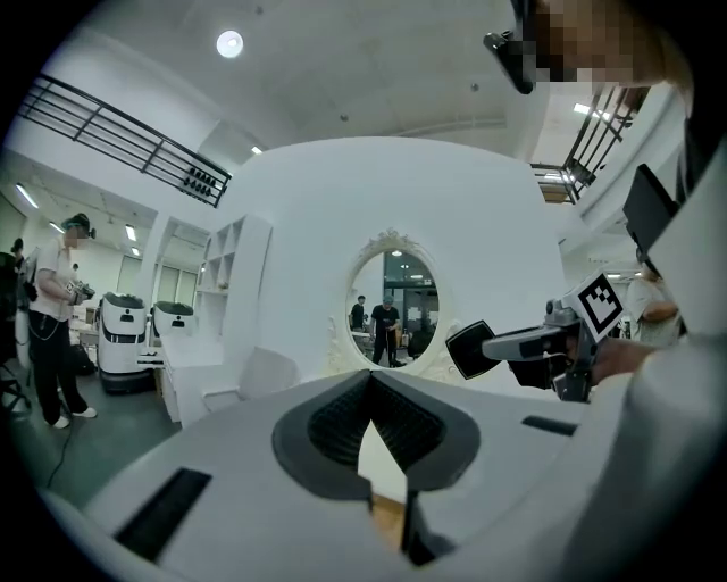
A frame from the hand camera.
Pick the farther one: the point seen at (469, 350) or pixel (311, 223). pixel (311, 223)
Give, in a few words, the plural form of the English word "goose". Geese
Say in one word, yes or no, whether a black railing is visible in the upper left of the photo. Yes
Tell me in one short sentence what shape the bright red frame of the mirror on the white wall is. The mirror's frame is actually white or cream rather than red, and it is oval.
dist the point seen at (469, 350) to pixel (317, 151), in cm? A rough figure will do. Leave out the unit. 193
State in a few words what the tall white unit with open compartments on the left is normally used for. Storing or displaying items
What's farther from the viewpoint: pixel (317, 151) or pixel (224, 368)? pixel (317, 151)
